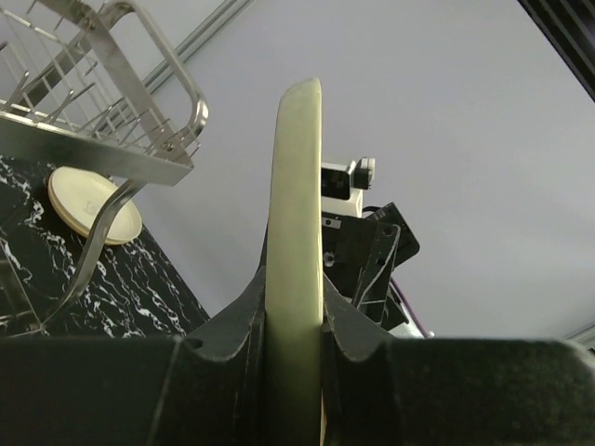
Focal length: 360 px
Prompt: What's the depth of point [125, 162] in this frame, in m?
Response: Looks like 0.299 metres.

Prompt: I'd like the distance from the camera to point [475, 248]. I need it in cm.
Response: 79.0 centimetres, roughly.

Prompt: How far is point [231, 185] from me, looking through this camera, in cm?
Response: I'd estimate 88.0 centimetres.

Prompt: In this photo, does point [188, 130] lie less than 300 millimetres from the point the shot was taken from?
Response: No

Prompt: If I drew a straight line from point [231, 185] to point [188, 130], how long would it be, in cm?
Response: About 49.6 centimetres, straight-line.

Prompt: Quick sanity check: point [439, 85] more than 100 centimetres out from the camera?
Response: No

